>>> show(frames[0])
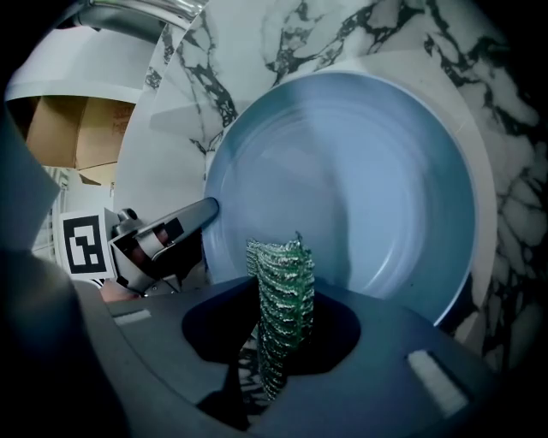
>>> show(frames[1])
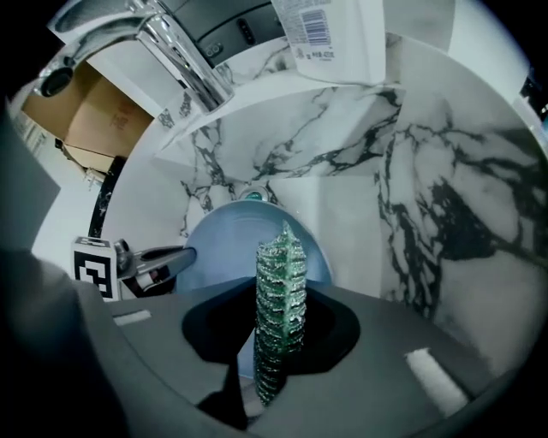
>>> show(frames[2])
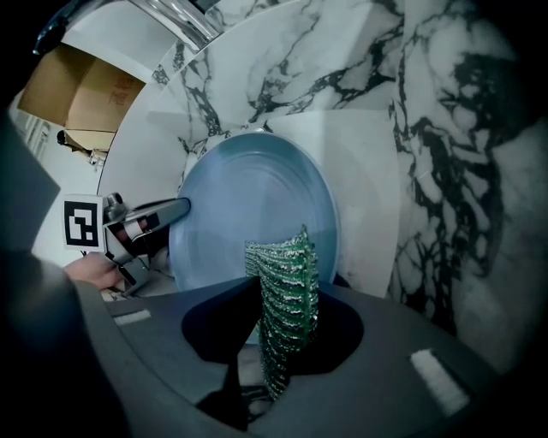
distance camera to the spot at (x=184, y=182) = 7.3 inches.
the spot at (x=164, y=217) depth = 6.2 inches.
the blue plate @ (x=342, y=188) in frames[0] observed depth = 3.6 inches.
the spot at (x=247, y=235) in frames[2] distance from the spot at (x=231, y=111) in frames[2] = 7.4 inches.
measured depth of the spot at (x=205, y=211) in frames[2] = 7.5 inches.
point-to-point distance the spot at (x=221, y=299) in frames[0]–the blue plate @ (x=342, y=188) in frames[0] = 4.3 inches.
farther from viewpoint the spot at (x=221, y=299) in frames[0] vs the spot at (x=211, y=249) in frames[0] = The spot at (x=211, y=249) in frames[0].
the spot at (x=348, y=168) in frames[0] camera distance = 3.4 inches.
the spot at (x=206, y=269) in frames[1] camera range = 7.9 inches.
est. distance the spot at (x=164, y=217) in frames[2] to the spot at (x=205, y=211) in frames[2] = 2.5 inches.
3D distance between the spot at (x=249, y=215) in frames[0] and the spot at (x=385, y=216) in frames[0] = 5.2 inches.
